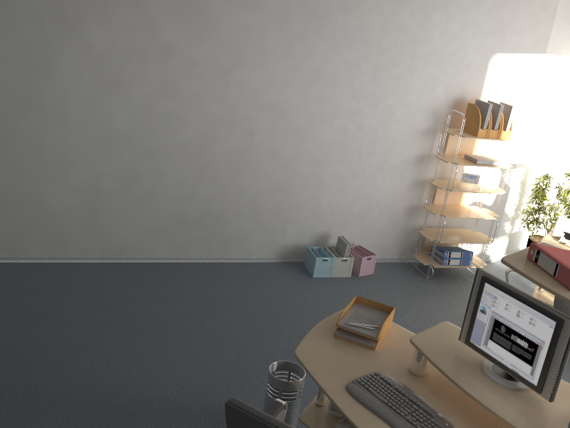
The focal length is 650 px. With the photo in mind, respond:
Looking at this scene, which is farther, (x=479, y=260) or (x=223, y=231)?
(x=479, y=260)

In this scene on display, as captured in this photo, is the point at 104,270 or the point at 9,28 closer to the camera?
the point at 9,28

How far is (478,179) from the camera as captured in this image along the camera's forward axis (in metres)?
6.00

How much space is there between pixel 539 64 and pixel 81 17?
13.5 ft

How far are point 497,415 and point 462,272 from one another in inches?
152

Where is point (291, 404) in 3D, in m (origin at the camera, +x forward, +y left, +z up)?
(3.62, -0.04, -1.06)

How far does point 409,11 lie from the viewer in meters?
5.53

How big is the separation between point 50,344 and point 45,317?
14.2 inches

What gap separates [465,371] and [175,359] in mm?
2059

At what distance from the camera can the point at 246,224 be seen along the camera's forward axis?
19.0 feet

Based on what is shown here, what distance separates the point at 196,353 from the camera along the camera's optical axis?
437 cm

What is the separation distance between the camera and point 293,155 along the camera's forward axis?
5.68 metres

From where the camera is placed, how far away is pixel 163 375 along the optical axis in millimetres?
4082

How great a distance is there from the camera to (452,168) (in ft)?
19.0

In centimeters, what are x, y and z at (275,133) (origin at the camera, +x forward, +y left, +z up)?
(556, 8, 68)

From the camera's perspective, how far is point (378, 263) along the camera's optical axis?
631 centimetres

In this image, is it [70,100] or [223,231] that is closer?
[70,100]

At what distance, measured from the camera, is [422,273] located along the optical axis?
20.4ft

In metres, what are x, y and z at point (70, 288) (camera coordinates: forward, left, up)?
(4.98, 1.64, -0.56)

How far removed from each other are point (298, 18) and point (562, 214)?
3718 mm

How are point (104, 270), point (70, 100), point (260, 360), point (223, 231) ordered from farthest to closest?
1. point (223, 231)
2. point (104, 270)
3. point (70, 100)
4. point (260, 360)

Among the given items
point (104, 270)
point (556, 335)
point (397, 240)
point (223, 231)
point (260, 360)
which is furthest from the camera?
point (397, 240)

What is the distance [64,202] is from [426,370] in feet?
10.9
